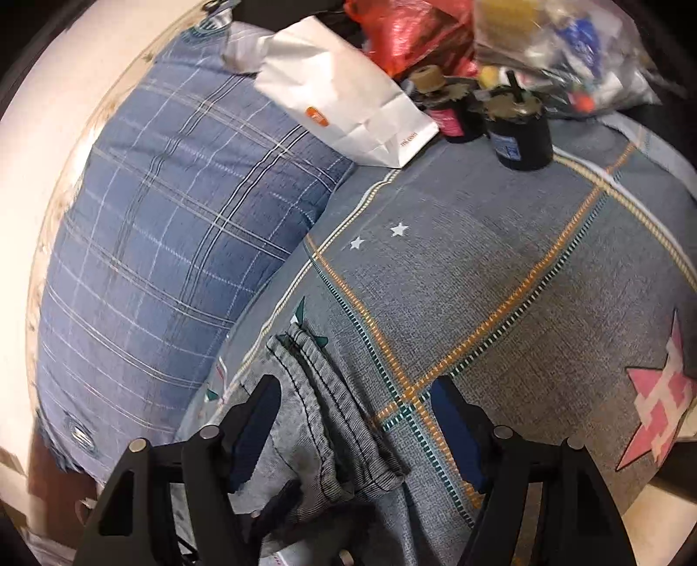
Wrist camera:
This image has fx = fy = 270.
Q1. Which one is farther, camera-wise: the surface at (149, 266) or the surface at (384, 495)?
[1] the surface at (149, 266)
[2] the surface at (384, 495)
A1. [1]

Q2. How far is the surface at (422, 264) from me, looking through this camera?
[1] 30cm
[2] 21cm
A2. [2]

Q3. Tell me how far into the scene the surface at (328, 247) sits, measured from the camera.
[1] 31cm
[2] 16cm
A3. [1]

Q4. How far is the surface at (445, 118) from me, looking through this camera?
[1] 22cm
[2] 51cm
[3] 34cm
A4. [1]

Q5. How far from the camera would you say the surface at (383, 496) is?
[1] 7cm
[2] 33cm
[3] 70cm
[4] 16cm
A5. [4]

